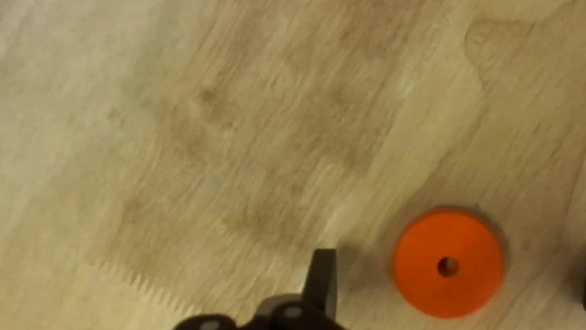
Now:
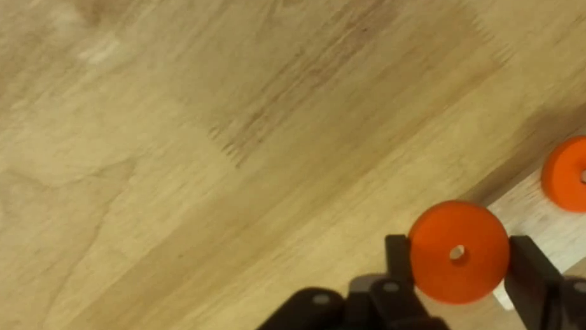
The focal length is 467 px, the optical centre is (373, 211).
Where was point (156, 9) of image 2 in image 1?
out of view
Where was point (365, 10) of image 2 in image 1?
out of view
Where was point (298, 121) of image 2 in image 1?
out of view
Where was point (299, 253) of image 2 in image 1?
out of view
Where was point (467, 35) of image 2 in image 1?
out of view
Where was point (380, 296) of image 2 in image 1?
on the gripper
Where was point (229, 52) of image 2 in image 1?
out of view
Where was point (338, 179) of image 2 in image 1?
out of view
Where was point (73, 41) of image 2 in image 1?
out of view
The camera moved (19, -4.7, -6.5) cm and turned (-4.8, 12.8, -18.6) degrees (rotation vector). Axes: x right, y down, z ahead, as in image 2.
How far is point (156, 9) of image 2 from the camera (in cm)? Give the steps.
Match in image 1: out of view, so can't triangulate
Estimated depth ~ 20.7 cm
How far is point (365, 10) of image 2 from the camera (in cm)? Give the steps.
Match in image 1: out of view, so can't triangulate
Estimated depth ~ 21.5 cm
